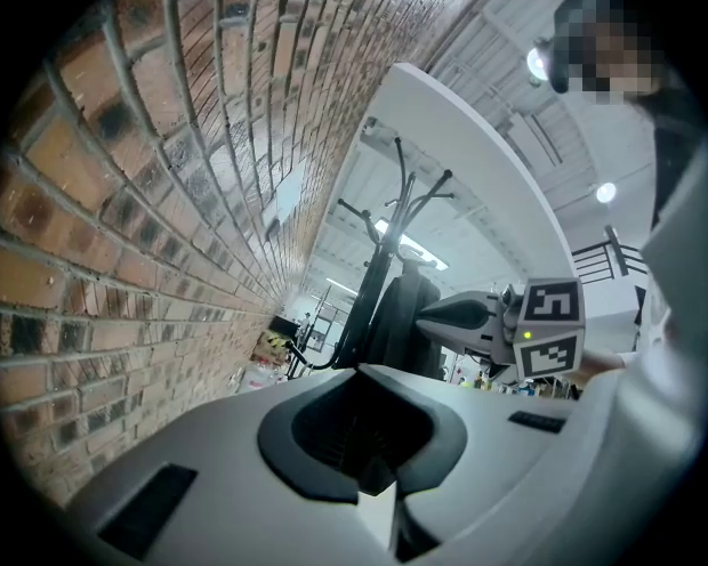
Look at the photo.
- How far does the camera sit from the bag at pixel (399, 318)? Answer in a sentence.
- Looking through the camera, the bag at pixel (399, 318) is about 10.4 in away.
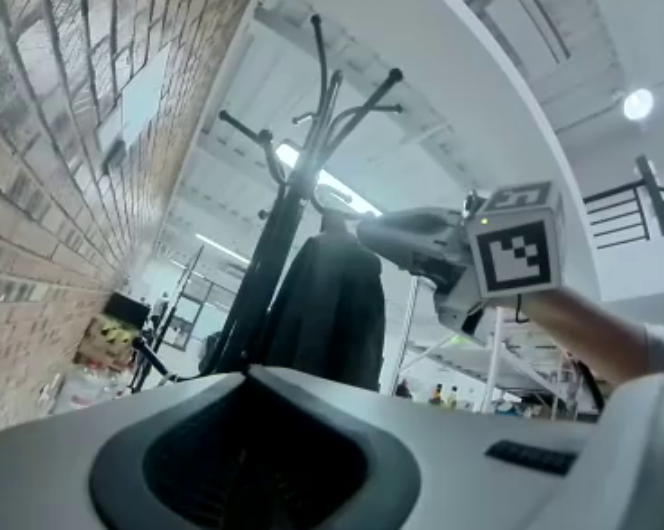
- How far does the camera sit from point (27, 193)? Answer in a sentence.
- Looking through the camera, point (27, 193) is about 9.5 in away.
